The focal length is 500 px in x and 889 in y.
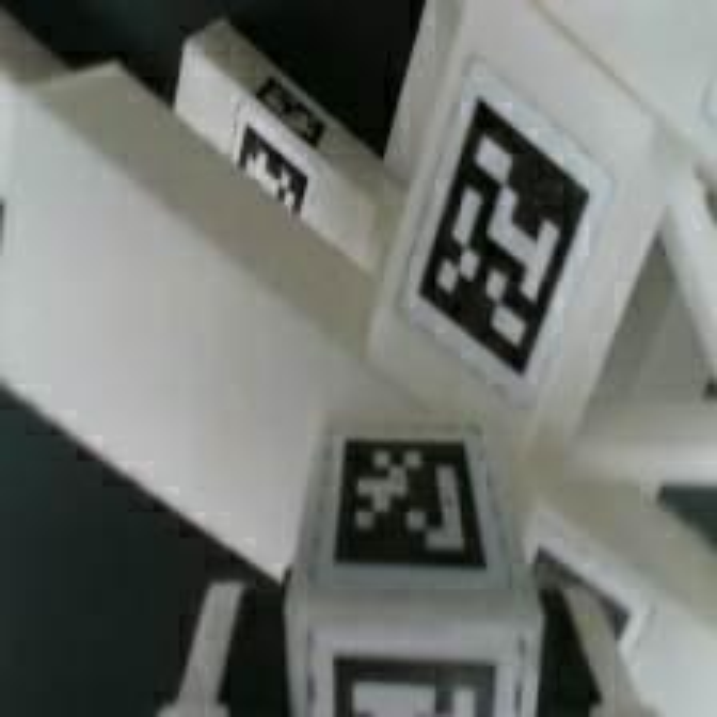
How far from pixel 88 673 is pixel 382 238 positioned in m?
0.187

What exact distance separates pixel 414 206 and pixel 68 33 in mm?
154

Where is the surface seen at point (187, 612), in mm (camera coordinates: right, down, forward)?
(-78, 64, 223)

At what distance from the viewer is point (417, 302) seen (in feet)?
0.283

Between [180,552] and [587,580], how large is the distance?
0.172 meters

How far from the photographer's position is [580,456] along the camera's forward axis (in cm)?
9.9

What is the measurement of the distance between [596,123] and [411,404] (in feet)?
0.127

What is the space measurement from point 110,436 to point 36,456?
5.94 inches

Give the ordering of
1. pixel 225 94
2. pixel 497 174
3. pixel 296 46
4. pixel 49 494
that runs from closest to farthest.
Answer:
pixel 497 174 < pixel 225 94 < pixel 296 46 < pixel 49 494

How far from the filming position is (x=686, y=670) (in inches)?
3.92

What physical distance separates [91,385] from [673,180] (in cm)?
10.4

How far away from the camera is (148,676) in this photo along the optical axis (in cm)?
23.1

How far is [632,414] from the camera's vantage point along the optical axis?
0.342ft

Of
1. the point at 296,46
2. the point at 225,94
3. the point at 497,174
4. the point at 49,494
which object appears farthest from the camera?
the point at 49,494

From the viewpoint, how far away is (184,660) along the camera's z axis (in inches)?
9.00

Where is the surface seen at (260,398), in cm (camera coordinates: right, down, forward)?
(-1.8, 0.5, 8.9)

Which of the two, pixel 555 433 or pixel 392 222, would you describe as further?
pixel 392 222

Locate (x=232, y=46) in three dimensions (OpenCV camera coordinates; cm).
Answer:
(-4.3, -5.6, 16.4)

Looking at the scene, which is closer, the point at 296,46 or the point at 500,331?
the point at 500,331

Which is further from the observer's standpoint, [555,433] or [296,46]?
[296,46]

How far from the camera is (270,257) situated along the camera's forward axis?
0.304 ft

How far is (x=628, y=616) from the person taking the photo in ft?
0.319

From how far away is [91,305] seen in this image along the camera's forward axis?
0.086 metres
